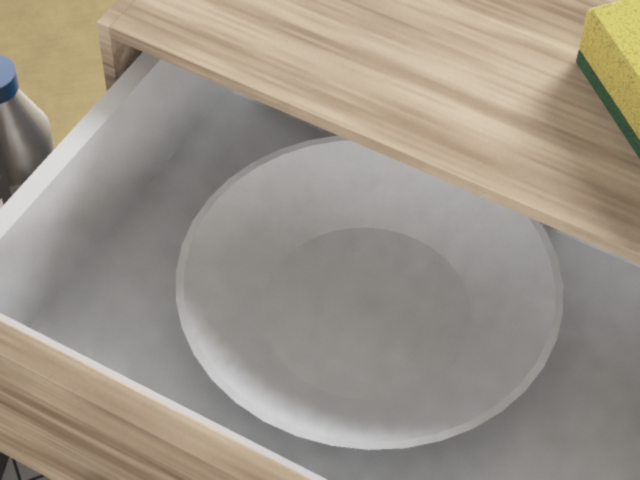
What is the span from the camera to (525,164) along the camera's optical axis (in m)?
0.479

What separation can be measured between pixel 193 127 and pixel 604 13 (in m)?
0.186

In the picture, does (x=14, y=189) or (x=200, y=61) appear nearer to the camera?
(x=200, y=61)

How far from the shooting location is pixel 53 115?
2135 mm

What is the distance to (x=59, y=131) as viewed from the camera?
211.5 cm

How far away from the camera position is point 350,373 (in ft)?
1.686

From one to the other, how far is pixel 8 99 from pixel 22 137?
1.13 inches

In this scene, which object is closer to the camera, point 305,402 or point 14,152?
point 305,402

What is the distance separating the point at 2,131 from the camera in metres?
0.840

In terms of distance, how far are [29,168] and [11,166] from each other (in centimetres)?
1.3

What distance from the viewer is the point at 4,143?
0.844 meters

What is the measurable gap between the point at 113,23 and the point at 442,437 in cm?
19.3

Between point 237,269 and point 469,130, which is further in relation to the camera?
point 237,269

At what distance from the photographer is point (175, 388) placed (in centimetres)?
51.3

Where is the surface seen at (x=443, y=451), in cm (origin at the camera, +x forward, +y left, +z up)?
(50.0, -4.4, -7.6)

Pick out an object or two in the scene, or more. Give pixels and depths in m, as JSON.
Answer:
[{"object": "plate", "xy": [365, 297], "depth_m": 0.535}]

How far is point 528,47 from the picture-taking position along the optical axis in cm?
51.4

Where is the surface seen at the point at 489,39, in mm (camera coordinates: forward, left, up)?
(516, -63, 74)
